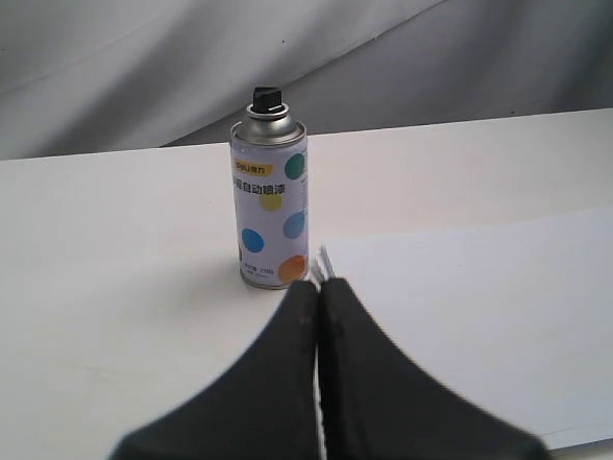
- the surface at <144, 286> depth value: 0.436 meters.
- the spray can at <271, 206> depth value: 0.385 meters.
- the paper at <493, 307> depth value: 0.401 meters.
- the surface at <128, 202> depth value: 0.554 meters.
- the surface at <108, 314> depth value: 0.408 meters.
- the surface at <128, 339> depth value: 0.385 meters.
